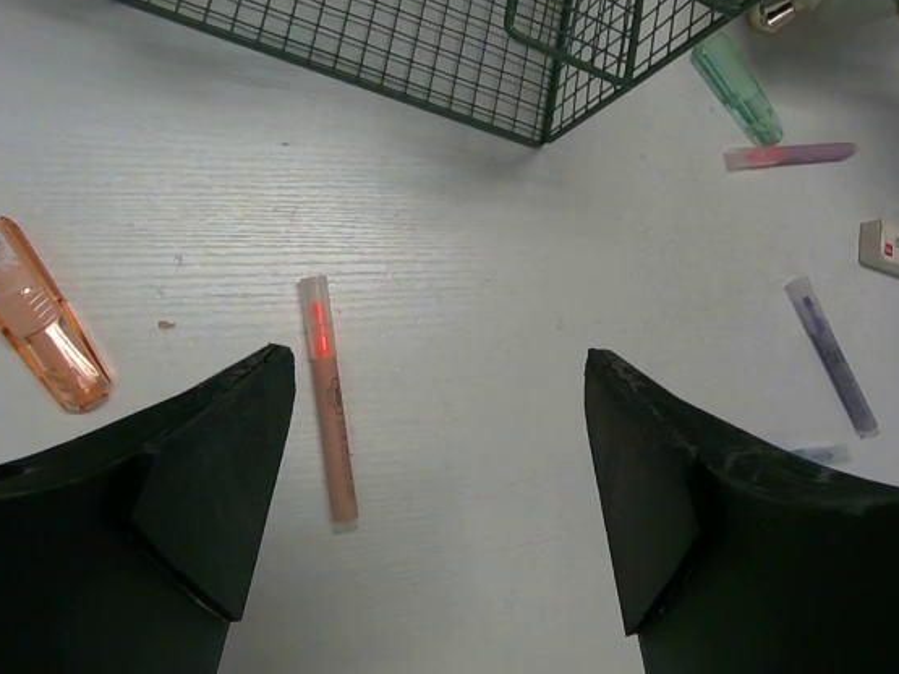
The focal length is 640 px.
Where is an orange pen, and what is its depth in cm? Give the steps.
Position in the image: (329, 399)
Edge pixels: (311, 278), (345, 529)
Apparent span = √((345 − 311)² + (529 − 278)²) = 253 px
True span ≈ 11.9 cm
Depth = focal length × true span ÷ apparent span = 640 × 11.9 ÷ 253 = 30.1 cm
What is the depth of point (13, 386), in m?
0.254
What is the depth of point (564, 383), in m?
0.351
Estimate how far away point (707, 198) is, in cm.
40.6
